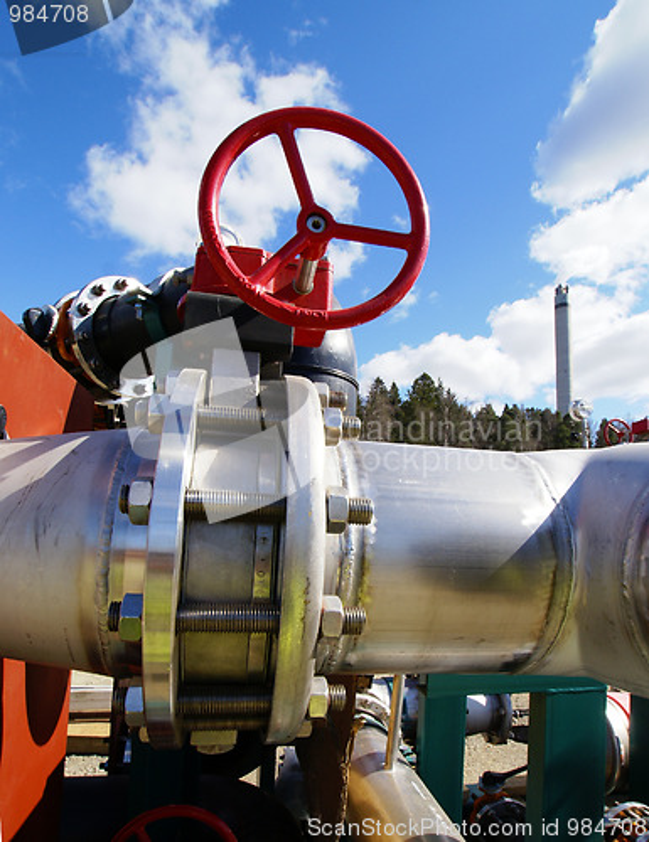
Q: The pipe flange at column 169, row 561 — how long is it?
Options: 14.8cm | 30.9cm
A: 30.9cm
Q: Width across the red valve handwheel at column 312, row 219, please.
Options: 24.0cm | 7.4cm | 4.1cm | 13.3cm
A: 24.0cm
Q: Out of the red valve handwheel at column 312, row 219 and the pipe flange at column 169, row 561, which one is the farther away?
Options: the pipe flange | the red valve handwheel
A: the red valve handwheel
